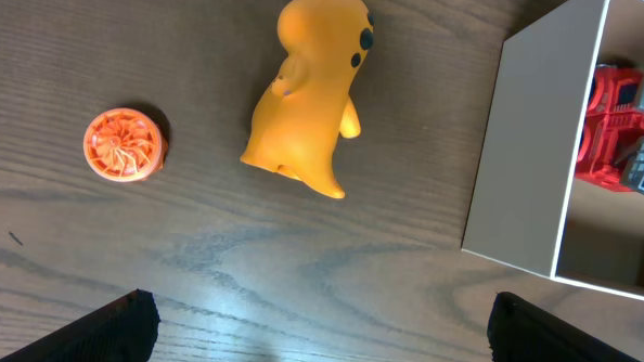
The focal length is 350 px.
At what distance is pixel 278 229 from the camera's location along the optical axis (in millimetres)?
282

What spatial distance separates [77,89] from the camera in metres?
0.263

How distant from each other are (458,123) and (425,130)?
3.0 centimetres

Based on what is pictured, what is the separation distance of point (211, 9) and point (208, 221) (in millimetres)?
167

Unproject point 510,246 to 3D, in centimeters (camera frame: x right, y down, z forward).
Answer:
(12.7, 4.5, 23.8)

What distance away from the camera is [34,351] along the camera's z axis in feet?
0.206

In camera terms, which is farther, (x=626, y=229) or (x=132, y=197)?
(x=626, y=229)

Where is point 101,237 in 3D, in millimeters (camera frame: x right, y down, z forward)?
(-168, 43, 264)

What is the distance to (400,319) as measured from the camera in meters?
0.294

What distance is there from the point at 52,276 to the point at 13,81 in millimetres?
148

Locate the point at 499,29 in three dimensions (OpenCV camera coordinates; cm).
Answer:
(15.5, -13.2, 30.9)

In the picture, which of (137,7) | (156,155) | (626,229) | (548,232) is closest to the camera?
(548,232)

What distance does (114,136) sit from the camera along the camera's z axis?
243 millimetres

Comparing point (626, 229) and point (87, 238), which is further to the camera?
point (626, 229)

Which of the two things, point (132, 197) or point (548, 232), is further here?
point (132, 197)

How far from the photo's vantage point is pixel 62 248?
0.855ft

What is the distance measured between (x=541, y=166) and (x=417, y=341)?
0.173 m

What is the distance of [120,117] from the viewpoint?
9.65 inches

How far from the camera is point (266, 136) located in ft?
0.730

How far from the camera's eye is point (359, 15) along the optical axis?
22.8 cm

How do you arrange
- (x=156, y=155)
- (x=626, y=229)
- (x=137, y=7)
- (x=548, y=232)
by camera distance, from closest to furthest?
(x=548, y=232) → (x=156, y=155) → (x=137, y=7) → (x=626, y=229)

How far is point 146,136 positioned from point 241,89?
7.9cm

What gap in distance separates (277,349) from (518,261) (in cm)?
19.1
